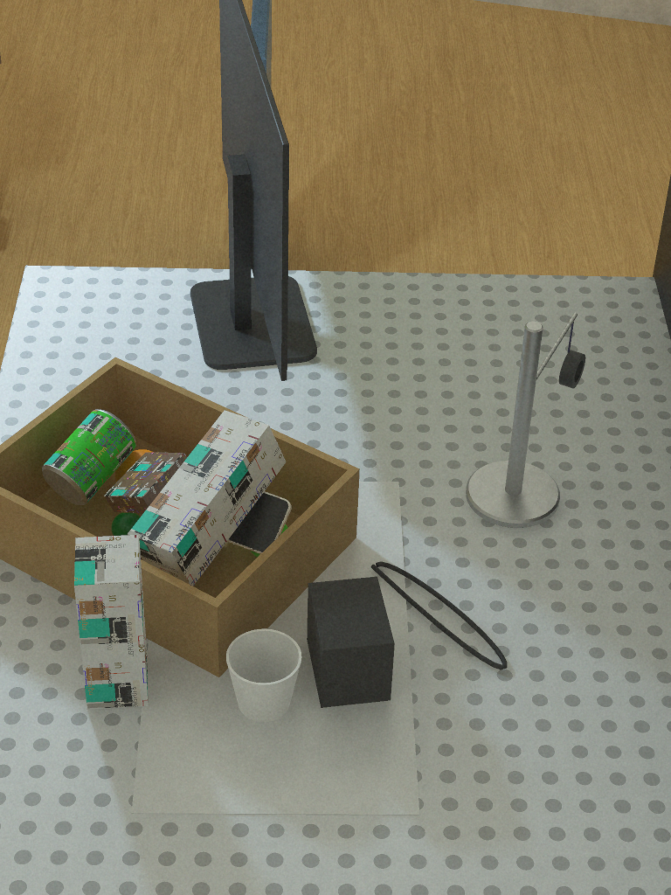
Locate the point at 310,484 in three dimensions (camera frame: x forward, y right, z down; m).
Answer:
(2.190, -0.032, 0.048)

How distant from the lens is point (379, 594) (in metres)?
1.994

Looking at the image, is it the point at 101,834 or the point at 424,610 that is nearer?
the point at 101,834

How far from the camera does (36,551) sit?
2104 mm

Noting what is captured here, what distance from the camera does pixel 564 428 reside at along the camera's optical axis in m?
2.398

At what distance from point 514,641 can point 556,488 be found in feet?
0.926

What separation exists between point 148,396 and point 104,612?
48.3 cm

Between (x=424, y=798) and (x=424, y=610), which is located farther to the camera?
(x=424, y=610)

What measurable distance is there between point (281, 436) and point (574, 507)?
414 millimetres

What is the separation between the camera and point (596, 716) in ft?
6.531

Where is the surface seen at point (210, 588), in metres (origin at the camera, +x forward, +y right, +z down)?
(2.130, -0.159, 0.179)

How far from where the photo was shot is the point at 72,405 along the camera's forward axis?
2237mm

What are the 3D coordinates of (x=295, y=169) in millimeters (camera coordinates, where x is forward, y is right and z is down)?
(4222, -100, -696)

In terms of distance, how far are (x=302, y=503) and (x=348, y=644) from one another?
0.332 m

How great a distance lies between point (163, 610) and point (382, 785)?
1.103ft

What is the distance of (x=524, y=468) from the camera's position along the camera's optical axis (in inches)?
88.33

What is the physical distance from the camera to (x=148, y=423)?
2318 millimetres

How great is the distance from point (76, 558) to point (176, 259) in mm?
2108

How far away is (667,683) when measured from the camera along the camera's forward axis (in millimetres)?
2033

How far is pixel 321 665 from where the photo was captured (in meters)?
1.949
